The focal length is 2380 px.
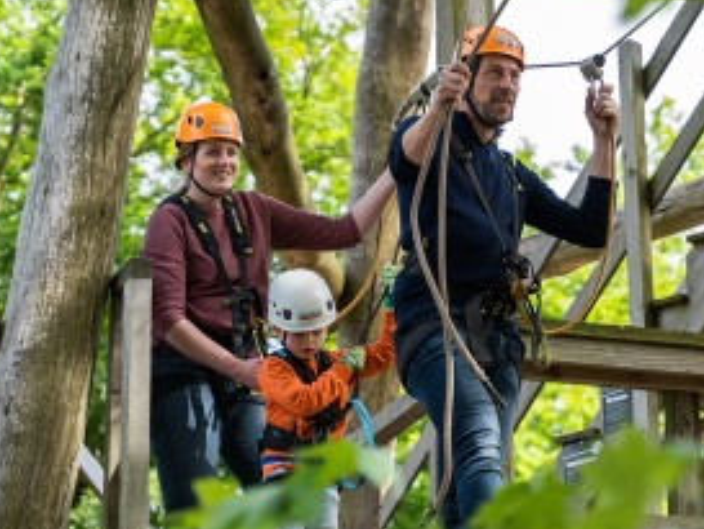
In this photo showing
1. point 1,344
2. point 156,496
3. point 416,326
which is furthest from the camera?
point 156,496

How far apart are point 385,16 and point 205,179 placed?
3.85 meters

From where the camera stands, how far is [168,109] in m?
24.5

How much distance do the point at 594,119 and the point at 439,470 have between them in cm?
105

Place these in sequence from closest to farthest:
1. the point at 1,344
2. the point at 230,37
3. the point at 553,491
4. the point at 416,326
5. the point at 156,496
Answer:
1. the point at 553,491
2. the point at 416,326
3. the point at 1,344
4. the point at 230,37
5. the point at 156,496

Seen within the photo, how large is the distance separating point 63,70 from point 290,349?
7.17 feet

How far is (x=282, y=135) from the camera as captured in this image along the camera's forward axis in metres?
10.4

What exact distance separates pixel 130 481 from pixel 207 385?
39 centimetres

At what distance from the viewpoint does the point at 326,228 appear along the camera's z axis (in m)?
7.51

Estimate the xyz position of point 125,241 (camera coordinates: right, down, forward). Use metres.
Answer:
(-2.24, -0.23, 23.61)

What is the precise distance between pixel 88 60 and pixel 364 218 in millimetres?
1456

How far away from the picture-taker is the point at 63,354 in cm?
796

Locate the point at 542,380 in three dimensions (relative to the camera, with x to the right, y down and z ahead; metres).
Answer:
(0.56, 0.34, 7.01)

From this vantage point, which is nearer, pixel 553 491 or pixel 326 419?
pixel 553 491

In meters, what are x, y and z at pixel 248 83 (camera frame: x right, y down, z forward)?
(-0.44, -0.77, 10.19)

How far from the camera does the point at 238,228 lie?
737 cm

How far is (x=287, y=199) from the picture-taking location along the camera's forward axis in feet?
34.5

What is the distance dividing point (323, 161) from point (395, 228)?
13.6 meters

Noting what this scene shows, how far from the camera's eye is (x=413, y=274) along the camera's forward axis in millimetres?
6282

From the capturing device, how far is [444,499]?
623 cm

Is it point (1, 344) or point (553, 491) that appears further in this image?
point (1, 344)

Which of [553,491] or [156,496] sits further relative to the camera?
[156,496]

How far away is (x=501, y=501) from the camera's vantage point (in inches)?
87.4
